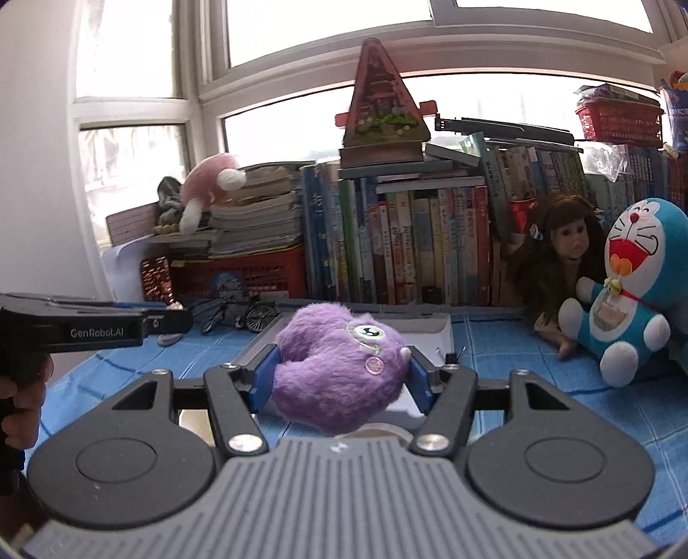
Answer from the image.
deeper object, the purple plush at pixel (336, 370) vs the doll at pixel (558, 254) = the doll
point (485, 133) distance from viewpoint = 53 centimeters
point (288, 66) behind point (521, 95) (depth) = 11 centimeters
point (535, 330) depth (from camera) = 44 centimeters
depth at point (502, 62) = 54 centimeters
